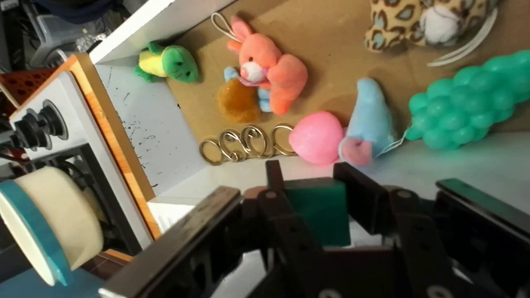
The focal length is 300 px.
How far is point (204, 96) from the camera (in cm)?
32.1
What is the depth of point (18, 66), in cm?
111.6
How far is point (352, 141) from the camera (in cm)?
21.0
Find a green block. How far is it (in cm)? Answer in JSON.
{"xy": [315, 195], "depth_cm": 13.6}
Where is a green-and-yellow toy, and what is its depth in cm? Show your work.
Location: (166, 62)
Edge pixels: (138, 62), (195, 62)
Apparent size = 195 - 138 = 57 px
Real size ≈ 5.8 cm
Distance = focal length · real size / apparent size = 300 · 5.8 / 57 = 30.5 cm
